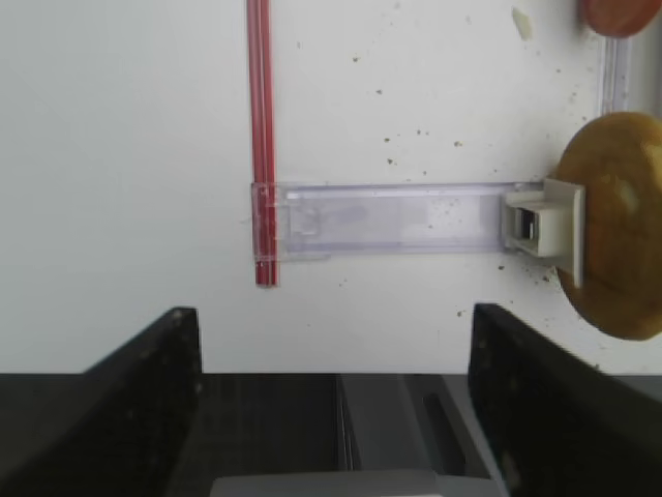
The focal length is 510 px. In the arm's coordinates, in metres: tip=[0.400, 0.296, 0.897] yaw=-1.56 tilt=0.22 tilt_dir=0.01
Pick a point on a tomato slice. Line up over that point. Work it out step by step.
Tomato slice: at (612, 18)
Where the gripper would land: (331, 238)
Offset right in the image ≈ 0.111 m
Offset up in the image ≈ 0.095 m
Image right, in the arm's axes = (cos(yaw), sin(yaw)) = (cos(-1.56), sin(-1.56)) = (0.011, -1.000)
Image up, in the arm's axes = (-sin(yaw), cos(yaw)) = (1.000, 0.011)
Move = offset right × image right + offset up × image up = 0.111 × (0.011, -1.000) + 0.095 × (1.000, 0.011) = (0.096, -0.110) m
New position = tip + move = (0.400, 0.296) + (0.096, -0.110) = (0.496, 0.186) m
Length of the move = √(0.096² + (-0.110)²) = 0.146 m
Already lined up (within 0.02 m)? 0.146 ≥ 0.02, so no
